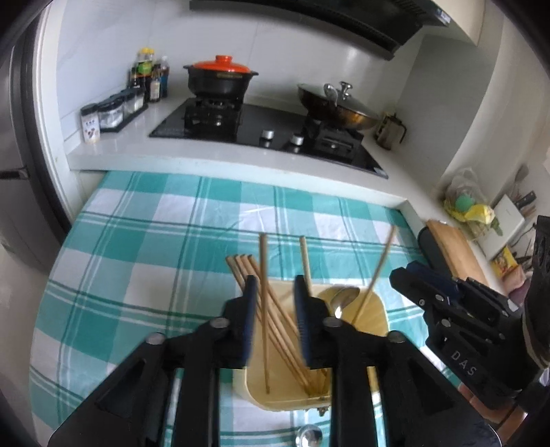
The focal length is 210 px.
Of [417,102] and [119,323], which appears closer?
[119,323]

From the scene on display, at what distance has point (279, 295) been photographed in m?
0.209

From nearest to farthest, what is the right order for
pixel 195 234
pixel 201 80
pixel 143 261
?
pixel 143 261, pixel 195 234, pixel 201 80

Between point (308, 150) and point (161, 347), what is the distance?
62.2 cm

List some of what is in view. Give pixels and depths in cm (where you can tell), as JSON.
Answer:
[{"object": "teal-checked tablecloth", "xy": [144, 240], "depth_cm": 33.6}, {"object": "metal spoon", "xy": [343, 297], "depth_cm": 21.9}, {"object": "single chopstick", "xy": [263, 309]}, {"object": "cream utensil holder", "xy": [372, 317], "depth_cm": 21.9}]

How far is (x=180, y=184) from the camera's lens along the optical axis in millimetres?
445

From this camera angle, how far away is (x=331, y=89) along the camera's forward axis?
1.206ft

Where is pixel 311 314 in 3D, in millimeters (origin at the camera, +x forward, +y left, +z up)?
(91, -18, -40)

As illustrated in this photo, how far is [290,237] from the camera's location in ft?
1.401

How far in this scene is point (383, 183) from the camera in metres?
0.608

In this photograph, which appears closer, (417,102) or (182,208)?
(182,208)

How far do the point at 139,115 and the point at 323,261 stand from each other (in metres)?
0.759

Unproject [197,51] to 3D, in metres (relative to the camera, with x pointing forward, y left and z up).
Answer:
(0.642, 0.328, 0.764)

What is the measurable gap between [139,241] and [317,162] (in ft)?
1.587

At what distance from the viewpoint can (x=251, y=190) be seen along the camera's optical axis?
0.488 meters

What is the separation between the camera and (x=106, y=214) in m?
0.344

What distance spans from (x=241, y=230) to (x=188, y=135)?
0.319 meters

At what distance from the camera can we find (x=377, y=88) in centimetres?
81.0
